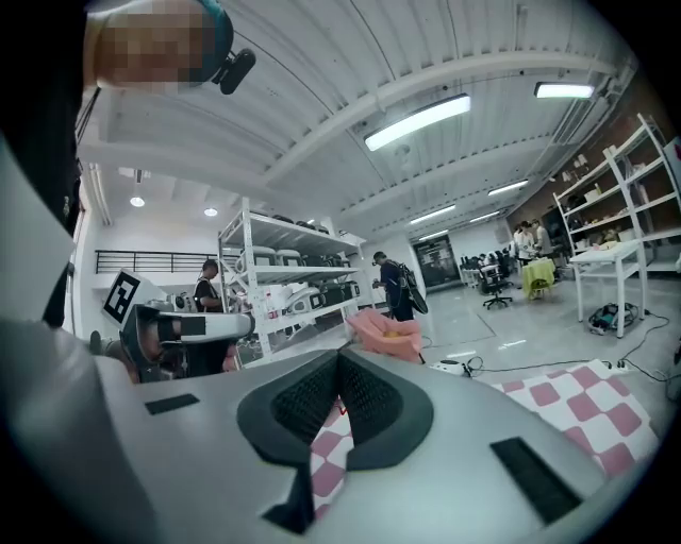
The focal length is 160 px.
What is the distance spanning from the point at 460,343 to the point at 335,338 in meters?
1.78

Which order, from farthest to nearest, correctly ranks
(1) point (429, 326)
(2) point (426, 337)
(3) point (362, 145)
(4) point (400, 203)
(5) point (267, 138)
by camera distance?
(4) point (400, 203) → (1) point (429, 326) → (2) point (426, 337) → (3) point (362, 145) → (5) point (267, 138)

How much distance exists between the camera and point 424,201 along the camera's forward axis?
3788 mm

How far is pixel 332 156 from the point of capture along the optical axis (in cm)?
195.0

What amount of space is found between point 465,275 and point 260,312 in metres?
6.42

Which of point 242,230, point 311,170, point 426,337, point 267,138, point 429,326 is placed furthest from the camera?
point 429,326

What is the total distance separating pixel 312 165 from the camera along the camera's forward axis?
2.04 meters

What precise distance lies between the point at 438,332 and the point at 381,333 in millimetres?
1469

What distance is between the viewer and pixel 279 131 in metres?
1.38

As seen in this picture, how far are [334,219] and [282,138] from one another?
2380 millimetres

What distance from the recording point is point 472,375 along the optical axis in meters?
1.13

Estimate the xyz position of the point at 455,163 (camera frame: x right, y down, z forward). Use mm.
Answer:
(2168, -2014, 2279)

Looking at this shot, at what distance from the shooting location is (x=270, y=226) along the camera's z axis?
1.38 metres

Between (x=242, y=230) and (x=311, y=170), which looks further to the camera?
(x=311, y=170)

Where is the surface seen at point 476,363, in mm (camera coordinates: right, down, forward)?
(1490, 1027, 1291)

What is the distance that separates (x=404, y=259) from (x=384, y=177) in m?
3.01

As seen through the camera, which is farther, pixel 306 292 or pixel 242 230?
pixel 306 292

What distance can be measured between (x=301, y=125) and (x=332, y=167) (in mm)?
844

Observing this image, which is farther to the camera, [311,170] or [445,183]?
[445,183]

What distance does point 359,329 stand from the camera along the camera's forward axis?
159.5cm

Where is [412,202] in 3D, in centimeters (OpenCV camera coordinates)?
(186.6, -176.2, 376.2)

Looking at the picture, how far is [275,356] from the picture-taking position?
1.53m

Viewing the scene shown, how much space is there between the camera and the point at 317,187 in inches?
102.33
